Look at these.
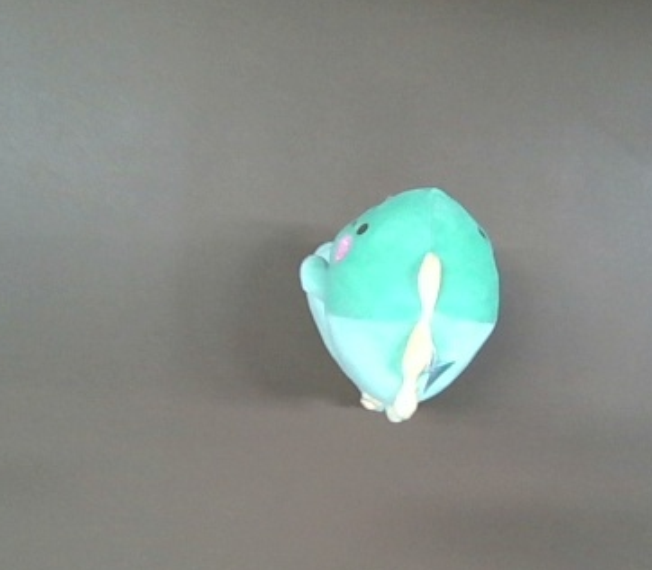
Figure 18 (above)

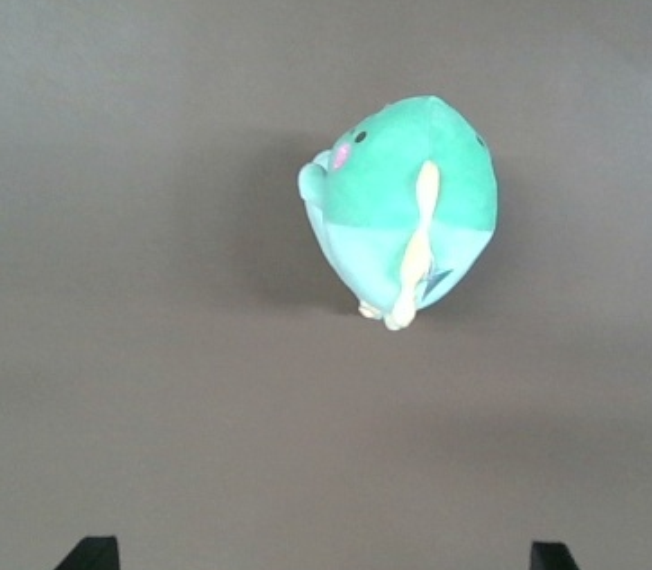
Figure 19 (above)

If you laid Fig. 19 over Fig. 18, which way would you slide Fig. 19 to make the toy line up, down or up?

Down.

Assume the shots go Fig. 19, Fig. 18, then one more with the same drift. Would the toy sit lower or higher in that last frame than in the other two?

Lower.

